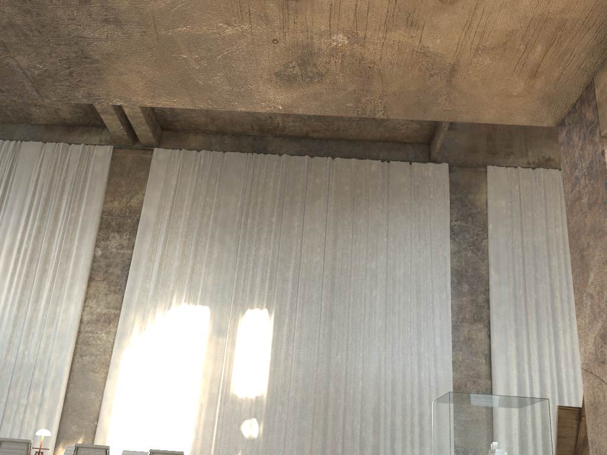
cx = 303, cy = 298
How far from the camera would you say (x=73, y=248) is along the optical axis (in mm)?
12856

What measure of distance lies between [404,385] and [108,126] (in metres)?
9.67

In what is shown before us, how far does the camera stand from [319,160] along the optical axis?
13.5 metres

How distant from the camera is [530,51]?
12.2ft

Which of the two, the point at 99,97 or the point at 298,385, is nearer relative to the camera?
the point at 99,97

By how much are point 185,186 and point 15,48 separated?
9.32 meters

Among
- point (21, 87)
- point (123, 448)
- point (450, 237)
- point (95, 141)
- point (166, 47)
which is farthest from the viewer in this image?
point (95, 141)

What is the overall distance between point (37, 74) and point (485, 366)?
10.4 meters

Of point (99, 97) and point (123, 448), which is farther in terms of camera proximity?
point (123, 448)

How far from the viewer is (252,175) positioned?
13406 mm

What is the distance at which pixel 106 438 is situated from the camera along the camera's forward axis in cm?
1133

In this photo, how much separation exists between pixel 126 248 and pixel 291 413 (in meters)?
5.81

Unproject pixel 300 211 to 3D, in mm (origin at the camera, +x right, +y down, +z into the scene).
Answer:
(-81, -2153, 13018)

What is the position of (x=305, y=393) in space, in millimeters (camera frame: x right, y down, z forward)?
(46, 2116, 11574)

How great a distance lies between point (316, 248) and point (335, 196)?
151 cm

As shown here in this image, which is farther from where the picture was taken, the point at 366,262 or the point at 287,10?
the point at 366,262

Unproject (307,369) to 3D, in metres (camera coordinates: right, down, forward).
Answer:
(0.10, 1.62, 11.73)

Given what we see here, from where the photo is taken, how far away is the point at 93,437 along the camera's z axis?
37.7ft

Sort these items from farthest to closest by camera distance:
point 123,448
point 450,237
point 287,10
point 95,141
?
1. point 95,141
2. point 450,237
3. point 123,448
4. point 287,10

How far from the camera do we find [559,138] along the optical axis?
4433mm

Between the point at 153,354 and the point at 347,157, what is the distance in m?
7.01

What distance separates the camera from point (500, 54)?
377 centimetres

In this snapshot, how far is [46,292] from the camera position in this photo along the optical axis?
1242cm
